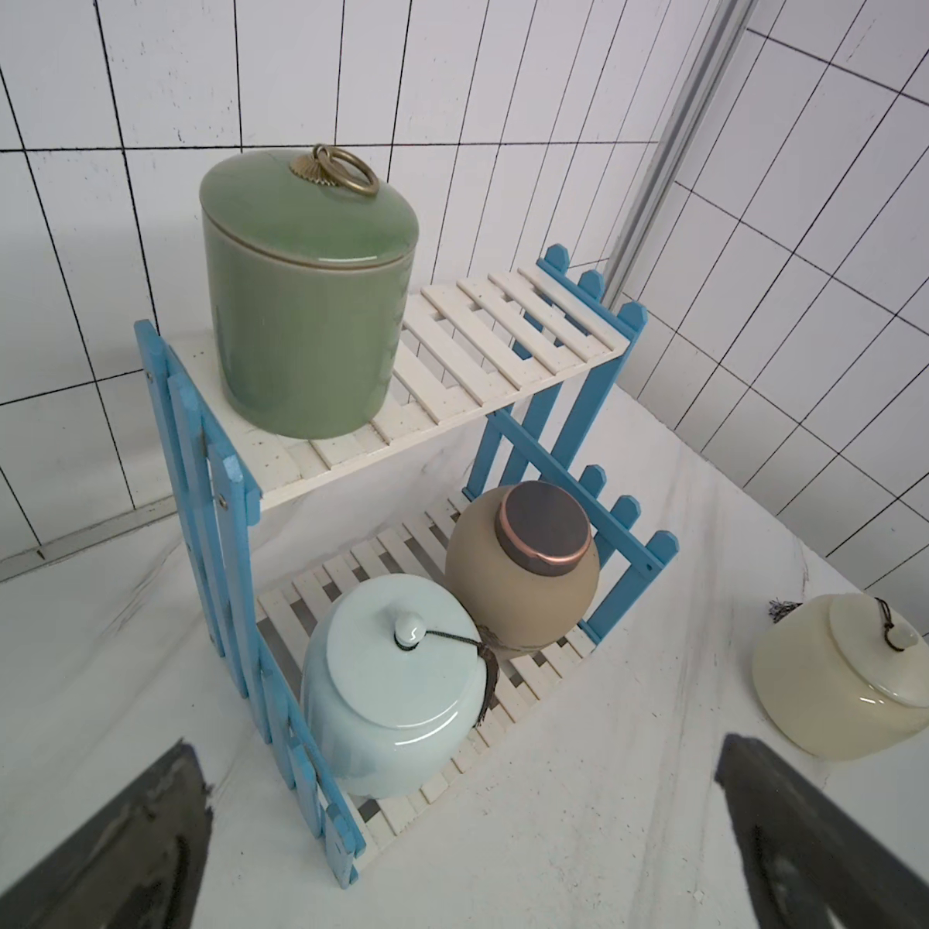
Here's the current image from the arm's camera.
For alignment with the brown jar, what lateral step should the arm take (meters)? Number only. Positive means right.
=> 0.050
